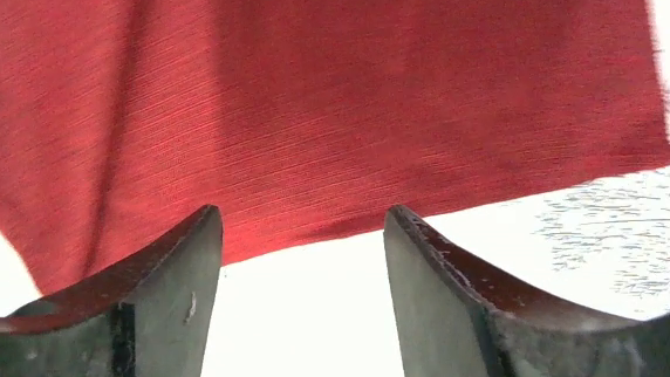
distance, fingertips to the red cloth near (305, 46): 5 cm
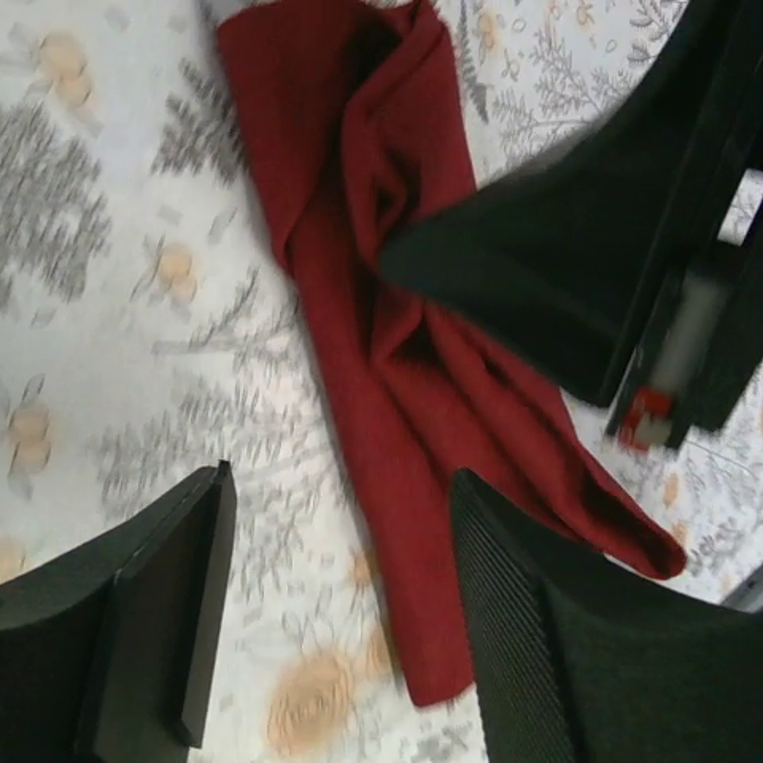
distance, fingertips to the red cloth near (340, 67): 13 cm
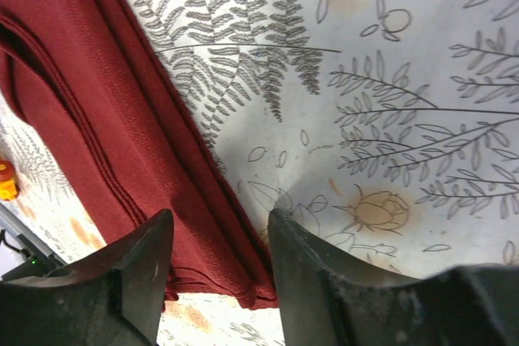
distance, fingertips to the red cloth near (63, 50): 14 cm
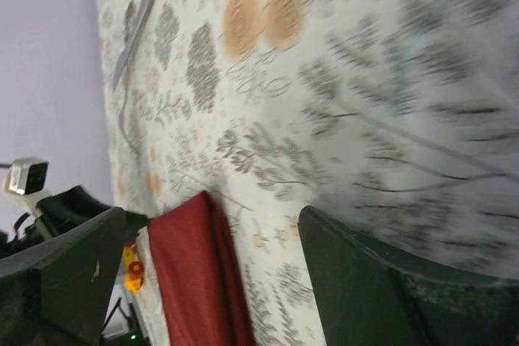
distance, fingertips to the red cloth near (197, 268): 12 cm
